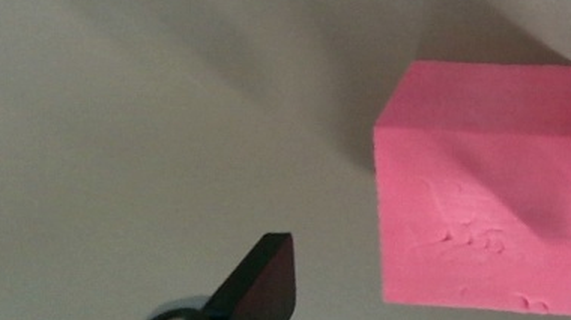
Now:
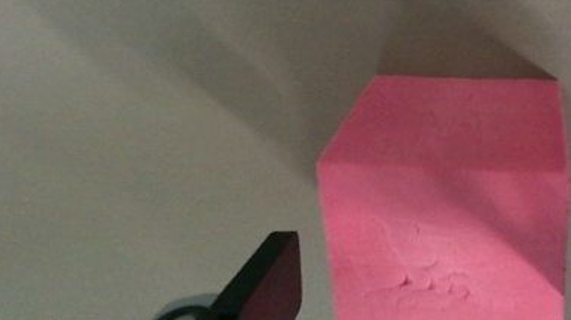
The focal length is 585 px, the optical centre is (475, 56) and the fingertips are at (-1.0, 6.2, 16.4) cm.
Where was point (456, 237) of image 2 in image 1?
[493, 196]
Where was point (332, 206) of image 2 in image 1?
[385, 167]
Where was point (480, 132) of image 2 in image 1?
[513, 106]
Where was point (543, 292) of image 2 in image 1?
[570, 247]
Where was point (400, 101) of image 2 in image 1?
[439, 81]
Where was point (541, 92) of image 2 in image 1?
[565, 75]
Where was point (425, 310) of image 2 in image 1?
[464, 263]
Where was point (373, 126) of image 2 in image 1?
[418, 100]
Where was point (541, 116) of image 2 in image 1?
[567, 94]
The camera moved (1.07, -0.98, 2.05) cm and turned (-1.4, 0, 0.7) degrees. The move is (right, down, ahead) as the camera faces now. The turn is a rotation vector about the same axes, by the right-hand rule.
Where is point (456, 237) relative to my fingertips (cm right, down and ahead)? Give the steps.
Match in image 1: (493, 196)
Lens distortion: small
With the camera's turn undone = (493, 196) rotated by (1.4, 0, -0.7) degrees = (495, 181)
Disparity in y = 181 - 237 = -56 px
Pixels from centre = 181 - 56 = 125 px
Depth = (focal length * move down - pixels from centre * move ahead) / disparity = (585 * (-0.98) - 125 * 2.05) / (-56) = (-573.3 - 256.25) / (-56) = -829.55 / (-56) = 14.8 cm
Right of the camera = (x - centre x) * depth / focal length = (456 - 475) * 14.8 / 585 = -0.5 cm
Down from the camera = (y - centre y) * depth / focal length = (237 - 56) * 14.8 / 585 = 4.6 cm
From the fingertips = (right, down, depth) - fingertips = (-0.5, 4.6, 14.8) - (-1.0, 6.2, 16.4) = (0.5, -1.6, -1.6) cm
Would closing now pinch that exact spot? maybe
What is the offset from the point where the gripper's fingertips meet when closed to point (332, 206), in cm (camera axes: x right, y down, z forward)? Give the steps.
Match in image 1: (385, 167)
Lens distortion: small
With the camera's turn undone = (385, 167) rotated by (1.4, 0, -0.7) degrees = (387, 153)
Disparity in x = 387 - 332 = 55 px
Pixels from centre = 387 - 475 = -88 px
Depth = (focal length * move right - pixels from centre * move ahead) / disparity = (585 * 1.07 - (-88) * 2.05) / 55 = (625.95 - (-180.4)) / 55 = 806.35 / 55 = 14.7 cm
Right of the camera = (x - centre x) * depth / focal length = (332 - 475) * 14.7 / 585 = -3.6 cm
Down from the camera = (y - centre y) * depth / focal length = (206 - 56) * 14.7 / 585 = 3.8 cm
From the fingertips = (right, down, depth) - fingertips = (-3.6, 3.8, 14.7) - (-1.0, 6.2, 16.4) = (-2.6, -2.4, -1.7) cm
Would closing now pinch that exact spot? no
